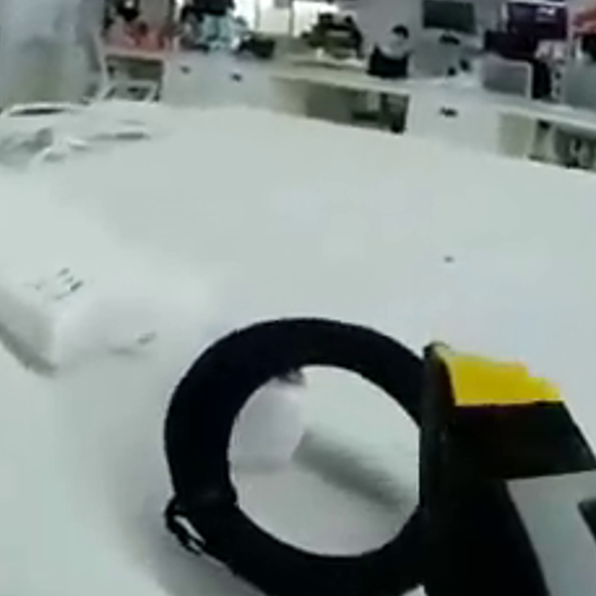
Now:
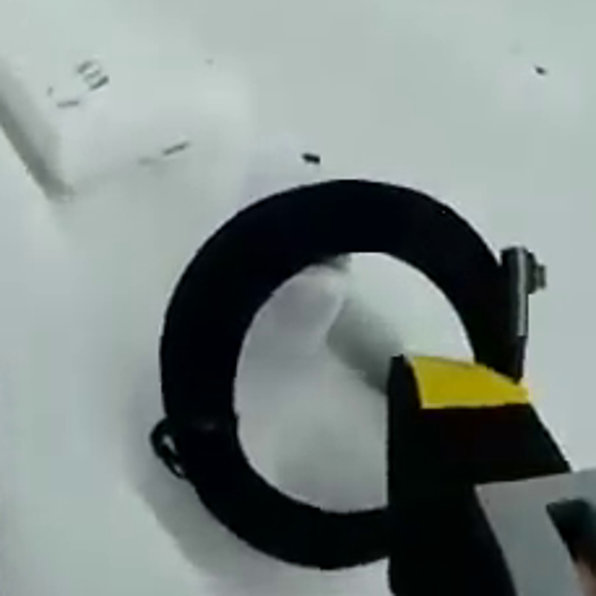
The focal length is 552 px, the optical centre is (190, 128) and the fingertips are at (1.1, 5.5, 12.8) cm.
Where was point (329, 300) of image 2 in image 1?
[295, 420]
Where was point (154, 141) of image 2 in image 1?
[128, 331]
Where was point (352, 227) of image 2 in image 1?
[312, 344]
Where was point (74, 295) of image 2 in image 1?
[68, 441]
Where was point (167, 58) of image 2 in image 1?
[132, 264]
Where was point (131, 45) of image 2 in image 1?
[100, 255]
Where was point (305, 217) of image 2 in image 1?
[277, 340]
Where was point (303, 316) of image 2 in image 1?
[276, 430]
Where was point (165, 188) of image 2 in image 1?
[140, 369]
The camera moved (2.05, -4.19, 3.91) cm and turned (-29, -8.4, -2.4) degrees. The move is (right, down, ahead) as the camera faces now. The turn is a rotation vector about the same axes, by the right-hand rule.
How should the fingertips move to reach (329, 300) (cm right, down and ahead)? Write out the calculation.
In image 1: (295, 420)
Lens distortion: too large to triangulate
Depth by eye ≈ 14.1 cm
Right of the camera ≈ 3.8 cm
Down from the camera ≈ 4.7 cm
From the fingertips = (right, down, depth) - fingertips = (3.8, 4.7, 14.1) - (1.1, 5.5, 12.8) = (2.7, -0.8, 1.3) cm
Is that point where the fingertips would close? maybe
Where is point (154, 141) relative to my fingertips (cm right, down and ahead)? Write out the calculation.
In image 1: (128, 331)
Lens distortion: too large to triangulate
Depth by eye ≈ 22.2 cm
Right of the camera = (x - centre x) × depth / focal length = (154 - 190) × 22.2 / 552 = -1.4 cm
Down from the camera = (y - centre y) × depth / focal length = (141 - 128) × 22.2 / 552 = 0.5 cm
From the fingertips = (right, down, depth) - fingertips = (-1.4, 0.5, 22.2) - (1.1, 5.5, 12.8) = (-2.5, -5.0, 9.4) cm
Is that point where the fingertips would close? no
